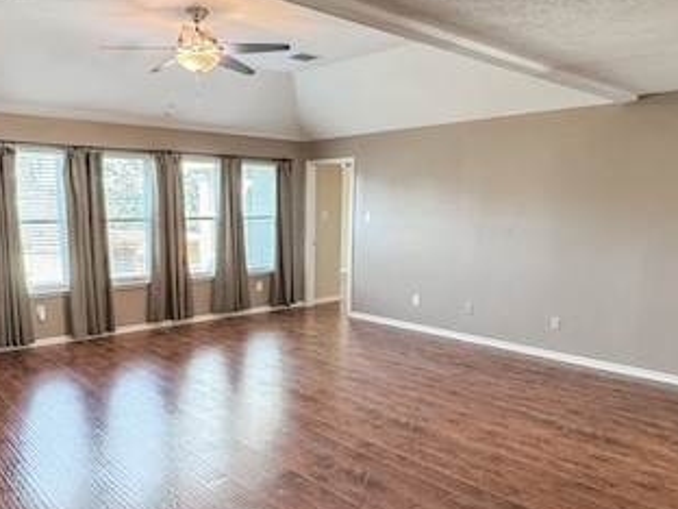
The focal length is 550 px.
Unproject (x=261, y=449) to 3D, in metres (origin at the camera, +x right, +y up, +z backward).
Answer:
(-0.49, -1.19, -3.21)

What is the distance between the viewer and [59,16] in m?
3.90

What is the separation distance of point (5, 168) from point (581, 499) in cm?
538

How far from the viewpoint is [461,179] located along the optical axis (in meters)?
6.30

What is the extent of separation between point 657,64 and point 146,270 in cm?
517

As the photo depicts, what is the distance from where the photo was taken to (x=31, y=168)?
5.38m

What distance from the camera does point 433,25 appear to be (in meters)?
2.90

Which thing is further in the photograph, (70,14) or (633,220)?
(633,220)

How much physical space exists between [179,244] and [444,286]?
3151 mm

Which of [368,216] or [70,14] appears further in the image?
[368,216]

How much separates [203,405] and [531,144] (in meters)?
4.03

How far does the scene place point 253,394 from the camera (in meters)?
4.19

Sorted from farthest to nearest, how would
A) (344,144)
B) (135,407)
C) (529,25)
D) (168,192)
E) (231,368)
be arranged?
(344,144) > (168,192) > (231,368) > (135,407) > (529,25)

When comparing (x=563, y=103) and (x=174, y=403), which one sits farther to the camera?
(x=563, y=103)

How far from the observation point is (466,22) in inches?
116

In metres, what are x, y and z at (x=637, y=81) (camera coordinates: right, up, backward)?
(2.20, 1.27, -4.56)

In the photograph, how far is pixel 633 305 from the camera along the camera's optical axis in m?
5.14

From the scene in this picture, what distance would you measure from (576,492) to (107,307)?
4.91 m

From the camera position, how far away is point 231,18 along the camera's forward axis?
4.08 metres

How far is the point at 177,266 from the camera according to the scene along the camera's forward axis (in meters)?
6.47

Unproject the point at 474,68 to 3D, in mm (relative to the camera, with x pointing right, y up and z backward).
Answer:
(1182, 1657, -5347)

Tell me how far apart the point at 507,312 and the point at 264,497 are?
3944mm

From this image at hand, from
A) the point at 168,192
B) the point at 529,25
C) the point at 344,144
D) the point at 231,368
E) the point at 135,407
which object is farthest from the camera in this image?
the point at 344,144
